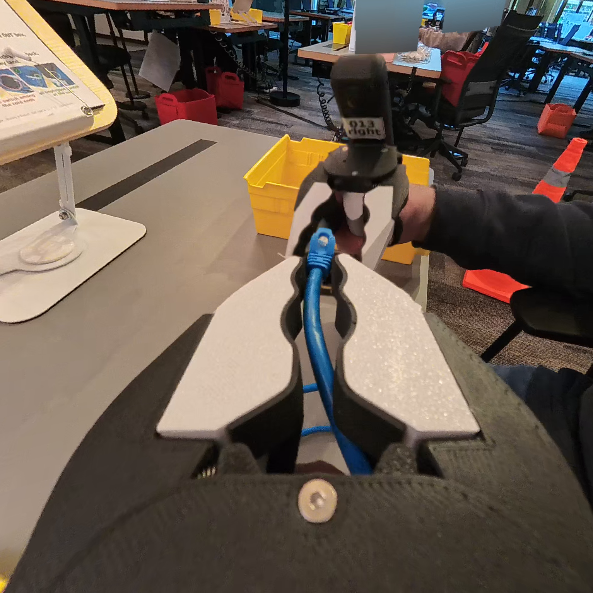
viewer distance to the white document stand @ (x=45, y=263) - 0.450 meters
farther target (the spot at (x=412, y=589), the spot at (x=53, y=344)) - the spot at (x=53, y=344)
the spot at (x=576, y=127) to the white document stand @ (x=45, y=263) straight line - 5.605 meters
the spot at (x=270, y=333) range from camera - 0.088 meters
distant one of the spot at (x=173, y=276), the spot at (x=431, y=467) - the spot at (x=173, y=276)
